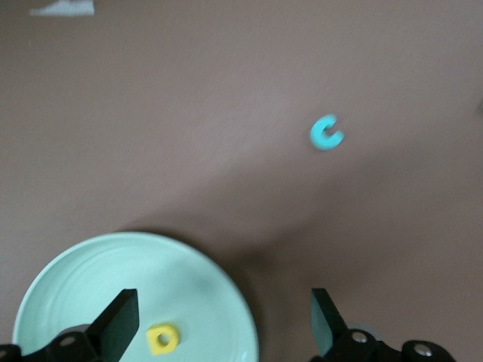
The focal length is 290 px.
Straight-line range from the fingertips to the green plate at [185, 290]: 9.2 centimeters.
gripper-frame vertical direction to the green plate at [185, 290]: Down.
